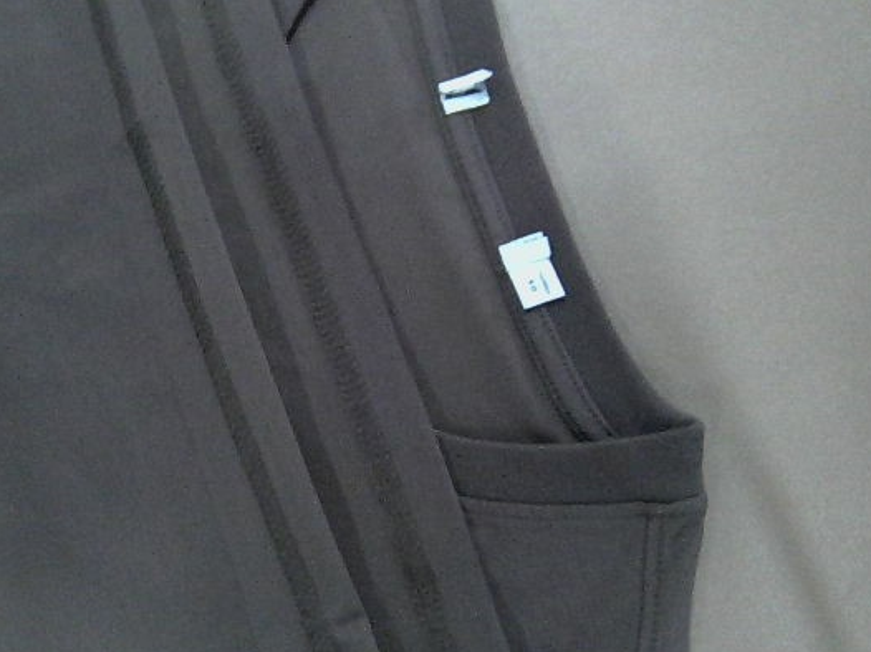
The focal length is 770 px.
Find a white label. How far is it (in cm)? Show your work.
Position in the image: (527, 254)
Opposite edges: (521, 237), (543, 303)
Size in pixels = √((543 - 521)² + (303 - 237)²) = 70 px
Physical size ≈ 1.9 cm
Depth = focal length · physical size / size in pixels = 770 · 1.9 / 70 = 20.9 cm
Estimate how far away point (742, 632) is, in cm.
19.9
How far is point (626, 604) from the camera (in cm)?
20.3
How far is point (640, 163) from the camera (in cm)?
20.7
